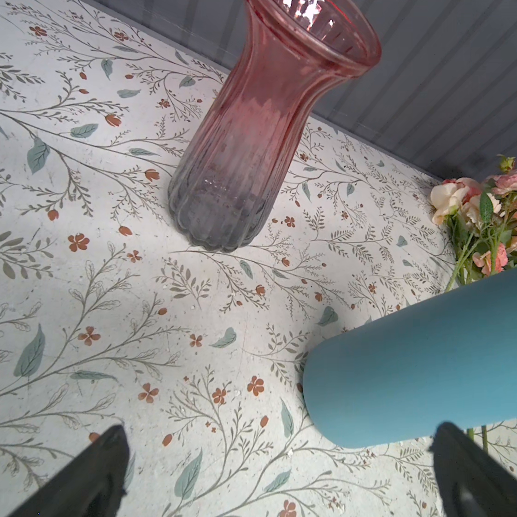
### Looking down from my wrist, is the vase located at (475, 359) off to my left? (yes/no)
No

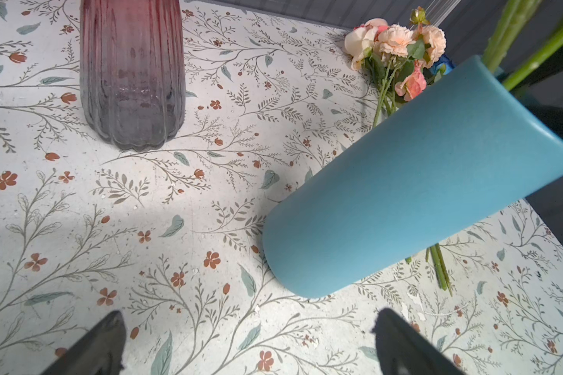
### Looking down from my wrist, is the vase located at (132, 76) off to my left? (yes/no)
Yes

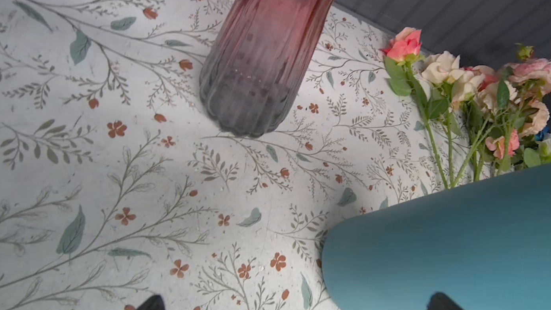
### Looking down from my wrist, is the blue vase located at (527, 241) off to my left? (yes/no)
No

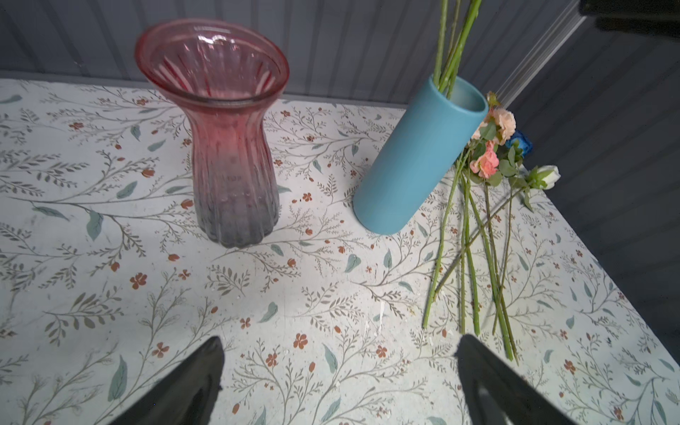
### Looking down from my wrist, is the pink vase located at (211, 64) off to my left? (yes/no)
Yes

